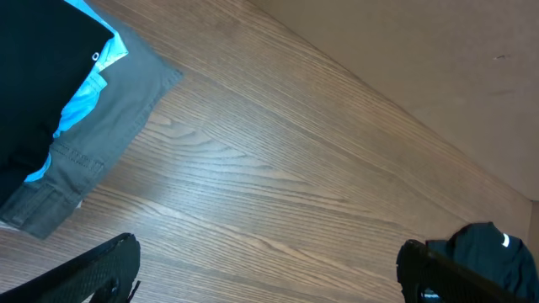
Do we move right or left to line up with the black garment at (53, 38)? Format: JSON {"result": "left"}
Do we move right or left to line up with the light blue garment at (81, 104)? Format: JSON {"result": "left"}
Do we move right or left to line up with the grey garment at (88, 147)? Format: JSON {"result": "left"}
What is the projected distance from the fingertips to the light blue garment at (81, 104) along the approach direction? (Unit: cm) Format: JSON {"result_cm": 23.0}
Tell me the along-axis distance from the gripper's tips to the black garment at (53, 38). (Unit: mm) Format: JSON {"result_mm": 218}
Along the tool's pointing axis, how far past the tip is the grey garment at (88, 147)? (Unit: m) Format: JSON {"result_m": 0.215}
